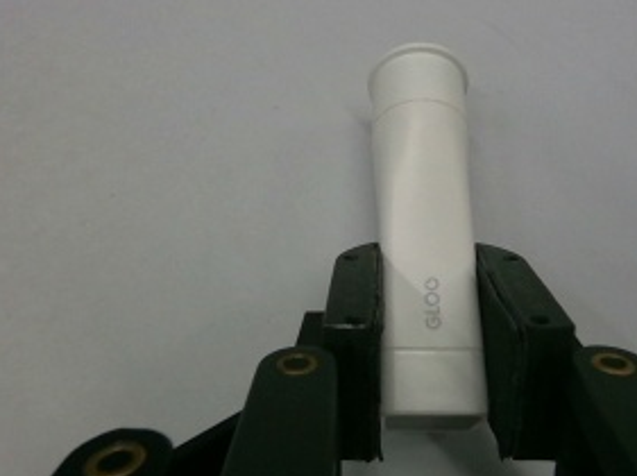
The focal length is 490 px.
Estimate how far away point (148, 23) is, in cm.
16.4
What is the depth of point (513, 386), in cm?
6.8
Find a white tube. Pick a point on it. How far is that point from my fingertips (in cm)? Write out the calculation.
Where the fingertips would meet: at (423, 282), depth ≈ 11.2 cm
White tube: at (434, 372), depth ≈ 7.6 cm
Ahead = object depth − fingertip depth = 7.6 − 11.2 = -3.6 cm
Right of the fingertips ≈ -0.1 cm
Down from the fingertips ≈ 1.2 cm
Total distance = √(ahead² + right² + down²) = √((-3.6)² + (-0.1)² + 1.2²) = 3.8 cm
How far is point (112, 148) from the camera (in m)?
0.139
